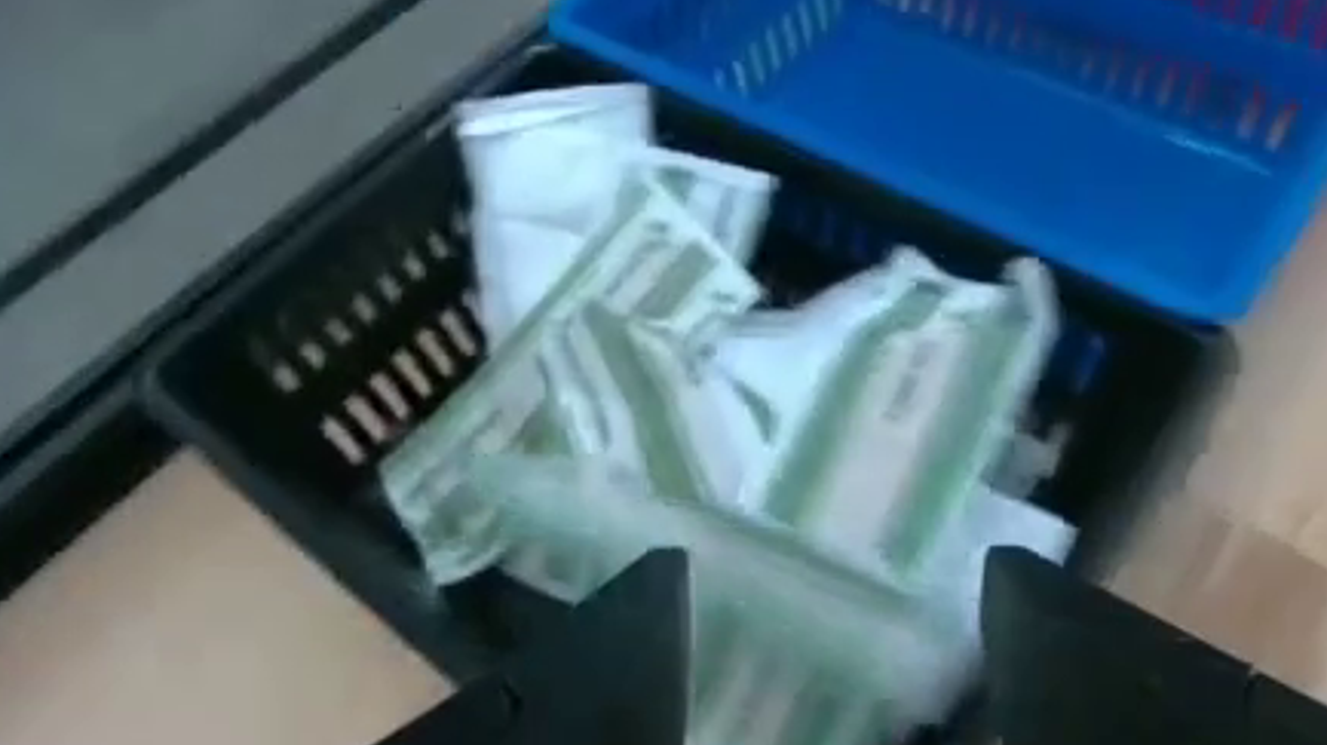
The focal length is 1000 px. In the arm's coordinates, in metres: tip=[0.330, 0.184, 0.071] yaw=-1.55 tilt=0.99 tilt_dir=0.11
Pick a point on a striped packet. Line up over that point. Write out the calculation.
Striped packet: at (654, 268)
Where the gripper would land: (859, 692)
Offset right in the picture ≈ -0.033 m
Offset up in the picture ≈ 0.087 m
Picture right, in the arm's axes = (cos(yaw), sin(yaw)) = (cos(-1.55), sin(-1.55)) = (0.021, -1.000)
Picture up, in the arm's axes = (-sin(yaw), cos(yaw)) = (1.000, 0.021)
Move = offset right × picture right + offset up × picture up = -0.033 × (0.021, -1.000) + 0.087 × (1.000, 0.021) = (0.086, 0.035) m
Target = tip + move = (0.330, 0.184) + (0.086, 0.035) = (0.416, 0.219) m
Distance to move = √(0.086² + 0.035²) = 0.093 m
Lined up before the move (within 0.02 m)? 0.093 ≥ 0.02, so no
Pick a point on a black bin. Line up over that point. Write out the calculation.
Black bin: at (332, 341)
Where the gripper would land: (859, 692)
Offset right in the picture ≈ -0.100 m
Offset up in the picture ≈ 0.083 m
Picture right, in the arm's axes = (cos(yaw), sin(yaw)) = (cos(-1.55), sin(-1.55)) = (0.021, -1.000)
Picture up, in the arm's axes = (-sin(yaw), cos(yaw)) = (1.000, 0.021)
Move = offset right × picture right + offset up × picture up = -0.100 × (0.021, -1.000) + 0.083 × (1.000, 0.021) = (0.081, 0.102) m
Target = tip + move = (0.330, 0.184) + (0.081, 0.102) = (0.411, 0.286) m
Distance to move = √(0.081² + 0.102²) = 0.130 m
Lined up before the move (within 0.02 m)? 0.130 ≥ 0.02, so no
